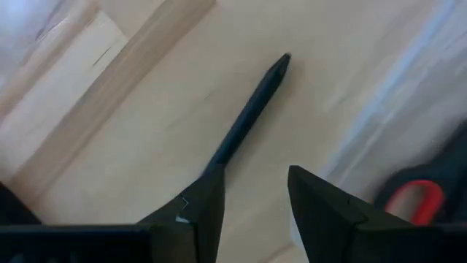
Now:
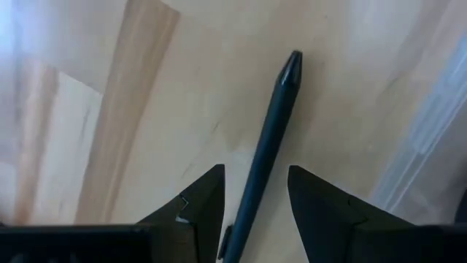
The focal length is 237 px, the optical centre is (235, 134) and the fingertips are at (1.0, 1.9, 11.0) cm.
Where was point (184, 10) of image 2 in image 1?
[221, 1]
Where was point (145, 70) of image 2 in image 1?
[173, 32]
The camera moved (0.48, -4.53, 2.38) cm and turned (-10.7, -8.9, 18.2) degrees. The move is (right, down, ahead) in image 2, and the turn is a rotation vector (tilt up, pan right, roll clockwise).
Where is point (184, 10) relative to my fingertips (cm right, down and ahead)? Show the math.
Same point in image 1: (221, 1)
Lens distortion: small
Corrected for the turn = (221, 1) rotated by (10.7, 8.9, -18.2) degrees = (204, -55)
Parallax in y = -55 − 10 = -65 px
Pixels from centre = -55 − 134 = -189 px
Depth = (focal length × move down − pixels from centre × move ahead) / parallax = (237 × (-4.53) − (-189) × 2.38) / (-65) = (-1073.61 − (-449.82)) / (-65) = -623.79 / (-65) = 9.6 cm
Right of the camera = (x − centre x) × depth / focal length = (184 − 235) × 9.6 / 237 = -2.1 cm
Down from the camera = (y − centre y) × depth / focal length = (10 − 134) × 9.6 / 237 = -5.0 cm
From the fingertips = (right, down, depth) − fingertips = (-2.1, -5.0, 9.6) − (1.0, 1.9, 11.0) = (-3.1, -6.9, -1.4) cm
Is that point where the fingertips would close? no
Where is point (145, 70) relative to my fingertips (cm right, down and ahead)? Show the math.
Same point in image 1: (173, 32)
Lens distortion: small
Corrected for the turn = (173, 32) rotated by (10.7, 8.9, -18.2) degrees = (169, 2)
Parallax in y = 2 − 70 = -68 px
Pixels from centre = 2 − 134 = -132 px
Depth = (focal length × move down − pixels from centre × move ahead) / parallax = (237 × (-4.53) − (-132) × 2.38) / (-68) = (-1073.61 − (-314.16)) / (-68) = -759.45 / (-68) = 11.2 cm
Right of the camera = (x − centre x) × depth / focal length = (145 − 235) × 11.2 / 237 = -4.3 cm
Down from the camera = (y − centre y) × depth / focal length = (70 − 134) × 11.2 / 237 = -3.0 cm
From the fingertips = (right, down, depth) − fingertips = (-4.3, -3.0, 11.2) − (1.0, 1.9, 11.0) = (-5.3, -4.9, 0.2) cm
Is that point where the fingertips would close? no
